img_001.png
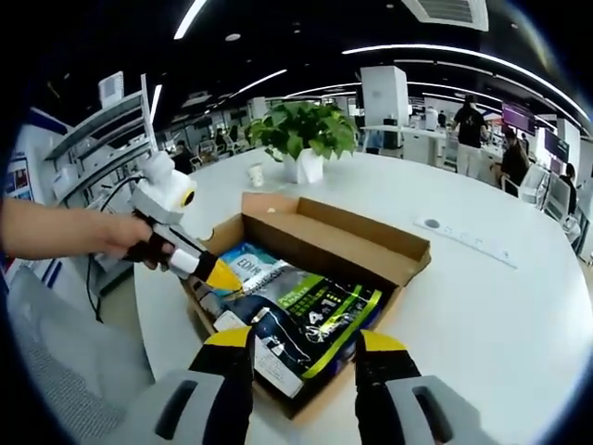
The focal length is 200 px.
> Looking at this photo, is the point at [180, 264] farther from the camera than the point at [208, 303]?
nope
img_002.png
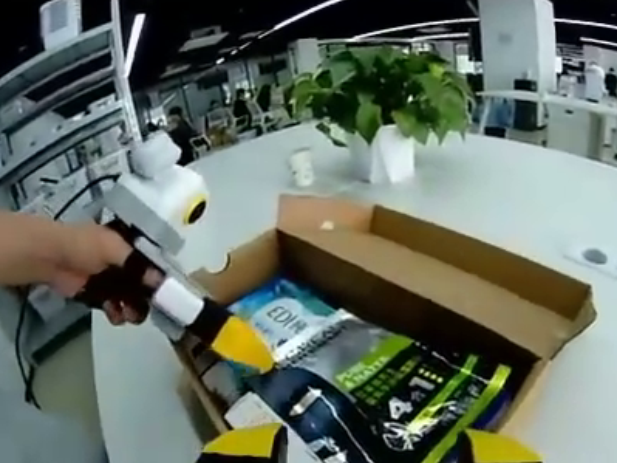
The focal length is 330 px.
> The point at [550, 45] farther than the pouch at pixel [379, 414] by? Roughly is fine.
Around 355 centimetres deeper.
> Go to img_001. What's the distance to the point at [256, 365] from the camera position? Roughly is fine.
Roughly 14 centimetres.
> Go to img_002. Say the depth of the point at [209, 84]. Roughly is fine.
Approximately 610 centimetres.
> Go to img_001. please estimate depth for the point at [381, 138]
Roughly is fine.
Around 361 centimetres.
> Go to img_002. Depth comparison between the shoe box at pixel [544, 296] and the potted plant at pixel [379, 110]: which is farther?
The potted plant sits farther back.
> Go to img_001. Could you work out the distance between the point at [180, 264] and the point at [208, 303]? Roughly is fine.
8 centimetres or so.
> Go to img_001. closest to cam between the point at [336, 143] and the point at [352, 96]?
The point at [336, 143] is closer.
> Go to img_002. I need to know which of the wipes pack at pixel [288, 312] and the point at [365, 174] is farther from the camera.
The point at [365, 174] is deeper.
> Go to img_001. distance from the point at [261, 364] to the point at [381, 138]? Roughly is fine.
~448 centimetres
